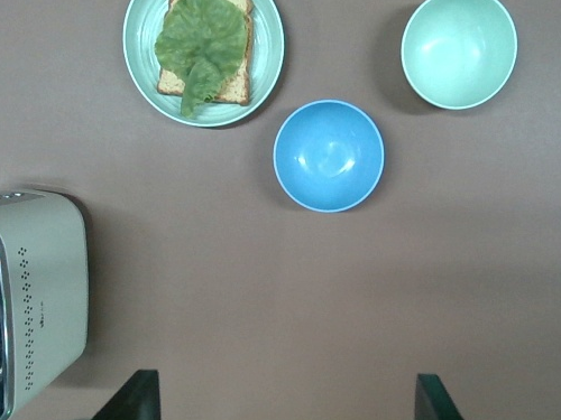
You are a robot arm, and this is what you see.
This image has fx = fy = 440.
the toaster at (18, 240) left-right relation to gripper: Left.
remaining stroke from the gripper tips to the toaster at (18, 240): 29.5 cm.
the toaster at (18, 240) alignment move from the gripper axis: Left: 30.5 cm, up: 2.9 cm.
